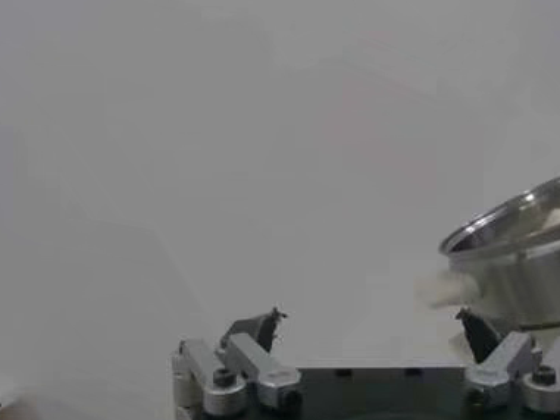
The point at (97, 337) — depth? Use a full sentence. Relative to the camera, the point at (97, 337) sits at a depth of 29.9 in.
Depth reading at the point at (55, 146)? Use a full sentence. The distance from the camera to the point at (55, 146) is 30.0 in.
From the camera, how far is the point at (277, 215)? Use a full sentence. From where the picture was taken, the point at (277, 215) is about 29.6 in away.
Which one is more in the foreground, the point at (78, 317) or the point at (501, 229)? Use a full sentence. The point at (78, 317) and the point at (501, 229) differ in depth, and the closer of them is the point at (501, 229).
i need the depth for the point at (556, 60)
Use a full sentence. The distance between the lens and the point at (556, 60) is 29.5 in.
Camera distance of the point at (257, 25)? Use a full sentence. The estimated depth of the point at (257, 25) from the camera is 29.7 in.
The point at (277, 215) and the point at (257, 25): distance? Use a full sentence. The 3D distance between the point at (277, 215) and the point at (257, 25) comes to 11.5 in.
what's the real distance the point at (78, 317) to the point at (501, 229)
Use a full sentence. The point at (78, 317) and the point at (501, 229) are 24.1 in apart.
